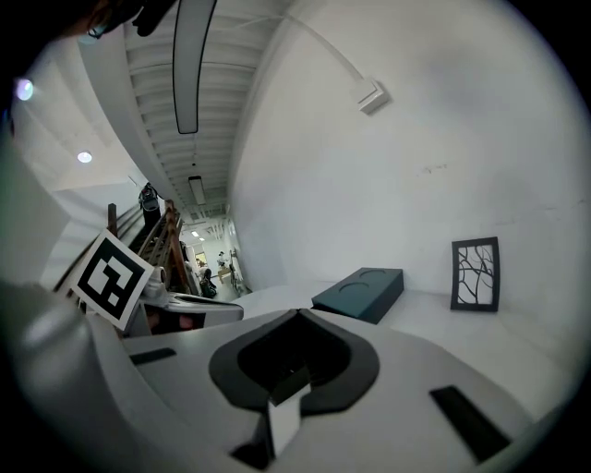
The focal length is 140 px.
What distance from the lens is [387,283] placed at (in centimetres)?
30.9

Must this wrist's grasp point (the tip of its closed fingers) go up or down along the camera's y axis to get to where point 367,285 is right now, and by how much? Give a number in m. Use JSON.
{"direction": "down", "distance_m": 0.071}

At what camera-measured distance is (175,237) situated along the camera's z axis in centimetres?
224.2

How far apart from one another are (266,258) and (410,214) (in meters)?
1.258

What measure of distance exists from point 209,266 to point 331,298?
4.812 m

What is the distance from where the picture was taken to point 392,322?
0.249 m

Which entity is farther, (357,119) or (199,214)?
(199,214)

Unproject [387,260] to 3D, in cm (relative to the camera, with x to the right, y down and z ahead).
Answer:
(27.9, 6.9, 38.5)

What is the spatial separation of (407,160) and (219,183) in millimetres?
3314

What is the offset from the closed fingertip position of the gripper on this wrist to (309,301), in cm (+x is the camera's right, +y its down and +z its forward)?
(5.3, 17.8, 37.7)

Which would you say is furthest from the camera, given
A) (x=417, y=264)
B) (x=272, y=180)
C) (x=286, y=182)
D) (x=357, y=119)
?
(x=272, y=180)

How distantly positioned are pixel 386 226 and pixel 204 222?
4.709m

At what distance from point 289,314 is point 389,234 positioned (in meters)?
0.391

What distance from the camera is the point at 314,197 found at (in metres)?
0.605

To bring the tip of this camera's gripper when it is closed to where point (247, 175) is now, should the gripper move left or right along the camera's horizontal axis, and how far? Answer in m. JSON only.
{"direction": "left", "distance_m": 0.531}

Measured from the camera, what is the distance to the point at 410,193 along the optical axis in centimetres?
29.0

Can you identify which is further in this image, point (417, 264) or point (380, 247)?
point (380, 247)

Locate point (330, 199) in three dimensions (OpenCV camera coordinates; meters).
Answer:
(0.130, -0.156, 0.529)

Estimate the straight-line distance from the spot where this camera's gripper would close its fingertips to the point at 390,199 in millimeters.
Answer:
390

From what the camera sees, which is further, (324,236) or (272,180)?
(272,180)

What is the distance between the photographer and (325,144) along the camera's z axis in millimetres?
471

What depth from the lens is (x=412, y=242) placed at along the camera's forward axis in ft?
1.023

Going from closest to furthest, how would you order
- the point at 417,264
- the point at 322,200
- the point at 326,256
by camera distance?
1. the point at 417,264
2. the point at 322,200
3. the point at 326,256

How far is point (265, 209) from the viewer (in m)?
1.119

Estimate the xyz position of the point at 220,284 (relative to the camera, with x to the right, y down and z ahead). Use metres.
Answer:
(-2.513, 1.485, 4.102)

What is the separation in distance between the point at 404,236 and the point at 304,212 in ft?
1.525

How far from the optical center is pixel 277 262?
3.788 feet
